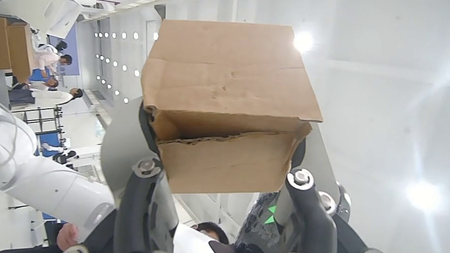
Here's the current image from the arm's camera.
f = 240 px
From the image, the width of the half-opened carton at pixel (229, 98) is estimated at 75 mm.
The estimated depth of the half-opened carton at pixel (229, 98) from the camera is 103 mm.
